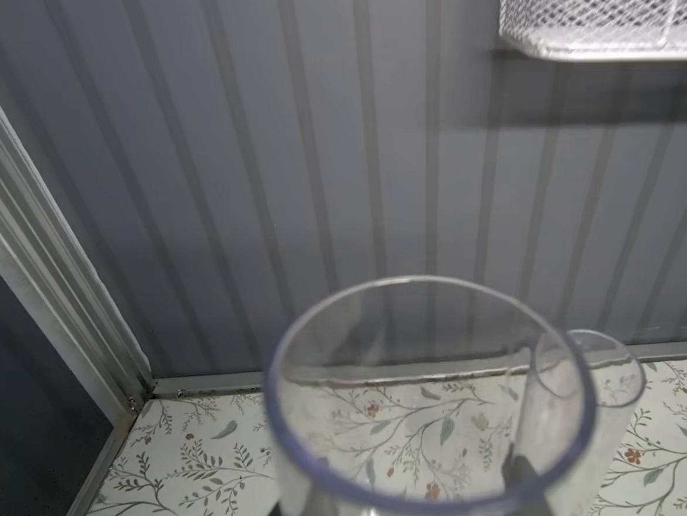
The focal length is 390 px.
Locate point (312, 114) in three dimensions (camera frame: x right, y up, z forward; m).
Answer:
(-0.023, 0.118, 0.356)

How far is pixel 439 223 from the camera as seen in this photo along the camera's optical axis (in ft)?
1.324

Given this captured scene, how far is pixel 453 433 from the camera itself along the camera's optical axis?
104 mm

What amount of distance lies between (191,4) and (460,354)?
0.334m

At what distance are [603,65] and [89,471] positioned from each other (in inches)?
25.95

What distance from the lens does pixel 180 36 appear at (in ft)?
1.099

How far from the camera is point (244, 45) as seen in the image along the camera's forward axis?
333mm

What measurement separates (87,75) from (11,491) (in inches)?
13.95

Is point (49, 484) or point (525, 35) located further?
point (49, 484)

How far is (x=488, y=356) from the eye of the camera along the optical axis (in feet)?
0.296

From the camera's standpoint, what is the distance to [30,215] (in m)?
0.420

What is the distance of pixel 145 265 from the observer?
47.0cm

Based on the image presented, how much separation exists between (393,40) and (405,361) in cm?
28.7

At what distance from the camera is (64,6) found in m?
0.334

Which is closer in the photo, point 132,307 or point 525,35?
point 525,35

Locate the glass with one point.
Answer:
[430,394]

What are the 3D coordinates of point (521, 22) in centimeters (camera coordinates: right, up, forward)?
(10.8, 13.2, 21.9)
